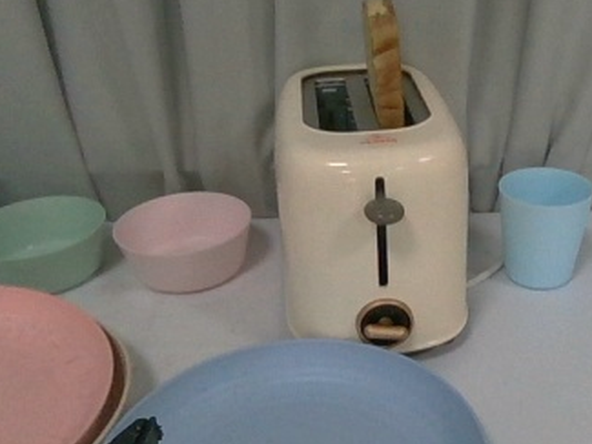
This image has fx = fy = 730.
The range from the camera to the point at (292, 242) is 50 centimeters.
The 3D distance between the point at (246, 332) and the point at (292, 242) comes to 11 centimeters.
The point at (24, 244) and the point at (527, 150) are 47 centimeters apart.
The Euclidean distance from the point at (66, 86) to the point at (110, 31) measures 7 centimeters.
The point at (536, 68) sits 61 centimeters from the camera.
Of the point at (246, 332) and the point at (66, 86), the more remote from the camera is the point at (66, 86).
